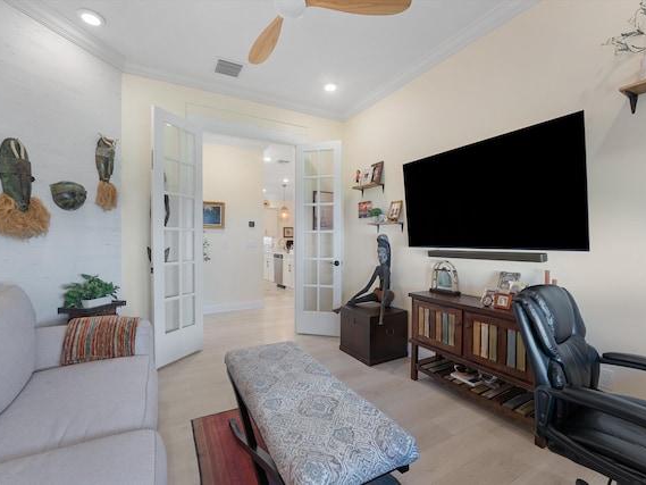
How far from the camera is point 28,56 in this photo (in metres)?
2.09

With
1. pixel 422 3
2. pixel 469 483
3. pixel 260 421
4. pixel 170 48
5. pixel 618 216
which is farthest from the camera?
pixel 170 48

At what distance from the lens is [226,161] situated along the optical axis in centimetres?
498

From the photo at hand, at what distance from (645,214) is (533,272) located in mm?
651

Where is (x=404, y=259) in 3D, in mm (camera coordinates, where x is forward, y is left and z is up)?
(3116, -845, -178)

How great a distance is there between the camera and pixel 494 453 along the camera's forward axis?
1.67m

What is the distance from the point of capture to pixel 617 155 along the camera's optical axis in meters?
1.74

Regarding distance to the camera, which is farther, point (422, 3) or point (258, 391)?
point (422, 3)

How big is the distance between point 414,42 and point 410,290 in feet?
7.44

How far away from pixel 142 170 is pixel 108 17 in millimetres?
1218

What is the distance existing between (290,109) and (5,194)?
112 inches

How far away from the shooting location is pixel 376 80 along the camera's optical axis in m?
3.18

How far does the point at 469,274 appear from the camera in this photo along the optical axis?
2.53 meters

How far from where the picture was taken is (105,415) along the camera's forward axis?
3.85ft

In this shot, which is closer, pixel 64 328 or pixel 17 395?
pixel 17 395

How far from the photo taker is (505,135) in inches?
82.1

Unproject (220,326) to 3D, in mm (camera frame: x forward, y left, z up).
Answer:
(4029, 1427, -1164)

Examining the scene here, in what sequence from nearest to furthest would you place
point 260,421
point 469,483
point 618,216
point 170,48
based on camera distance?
point 260,421 < point 469,483 < point 618,216 < point 170,48

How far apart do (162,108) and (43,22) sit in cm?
96

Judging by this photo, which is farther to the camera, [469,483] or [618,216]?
[618,216]

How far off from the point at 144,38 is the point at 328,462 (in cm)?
325

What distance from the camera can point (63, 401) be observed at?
1260mm

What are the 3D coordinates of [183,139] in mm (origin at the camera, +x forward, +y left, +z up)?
(2990, 1452, 1068)
